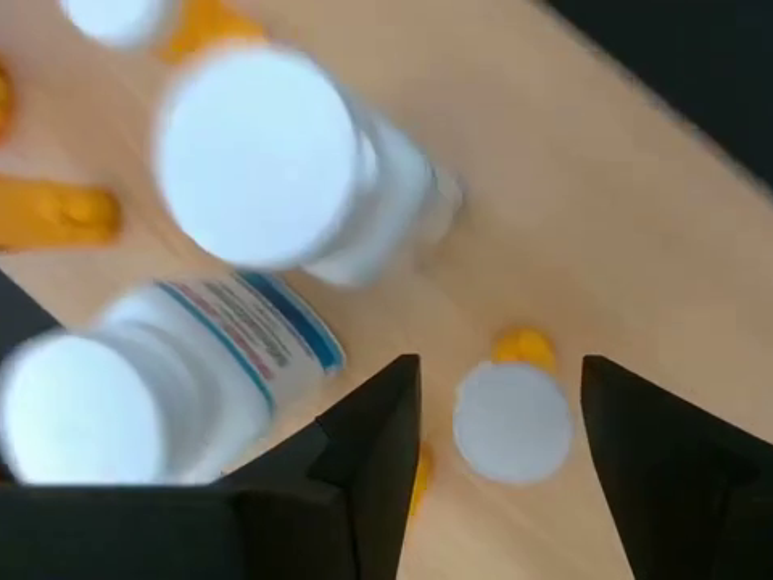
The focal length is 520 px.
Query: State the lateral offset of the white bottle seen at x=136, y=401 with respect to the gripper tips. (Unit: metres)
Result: Left: 0.073m.
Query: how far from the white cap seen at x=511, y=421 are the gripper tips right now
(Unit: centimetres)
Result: 0.8cm.
